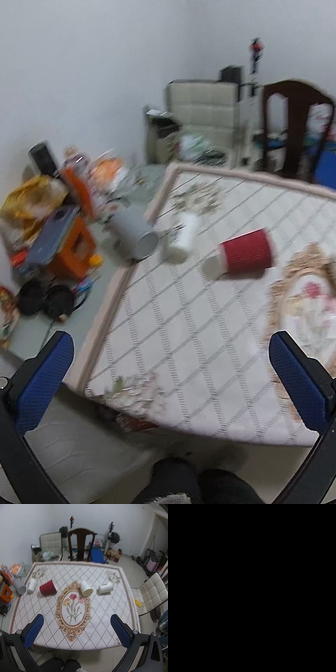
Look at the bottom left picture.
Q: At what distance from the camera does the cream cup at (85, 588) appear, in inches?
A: Estimated at 18.7 in.
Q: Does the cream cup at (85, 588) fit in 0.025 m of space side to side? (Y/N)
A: N
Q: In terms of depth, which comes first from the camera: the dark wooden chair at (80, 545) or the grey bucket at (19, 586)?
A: The grey bucket, I think.
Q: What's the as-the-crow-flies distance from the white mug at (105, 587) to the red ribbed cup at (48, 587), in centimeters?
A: I'd say 36.7 cm.
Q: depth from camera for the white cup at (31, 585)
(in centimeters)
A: Estimated at 49.4 cm.
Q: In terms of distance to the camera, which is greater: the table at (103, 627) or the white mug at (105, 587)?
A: The white mug, it's more distant.
